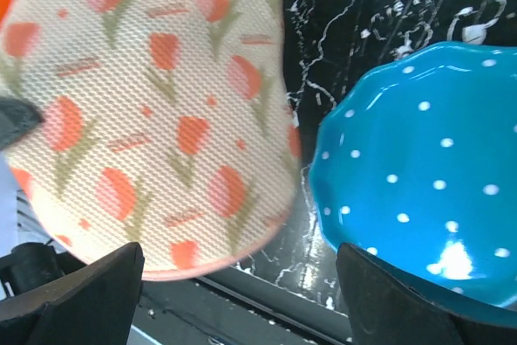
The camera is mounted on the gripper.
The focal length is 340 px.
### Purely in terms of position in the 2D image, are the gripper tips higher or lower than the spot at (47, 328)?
Higher

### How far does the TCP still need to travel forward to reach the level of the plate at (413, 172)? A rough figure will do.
0.11 m

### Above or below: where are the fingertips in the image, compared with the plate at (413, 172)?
Below

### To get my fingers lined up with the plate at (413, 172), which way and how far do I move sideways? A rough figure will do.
Right by 0.14 m

